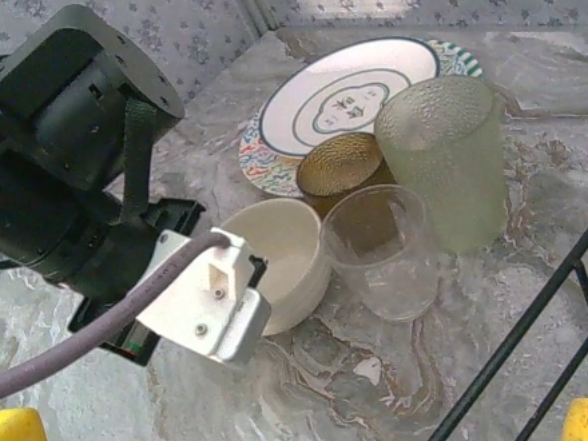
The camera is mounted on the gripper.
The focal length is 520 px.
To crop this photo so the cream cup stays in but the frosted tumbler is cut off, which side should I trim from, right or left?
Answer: right
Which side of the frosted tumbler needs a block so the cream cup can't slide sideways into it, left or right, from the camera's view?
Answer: left
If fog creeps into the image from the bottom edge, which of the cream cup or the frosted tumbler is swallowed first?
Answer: the cream cup
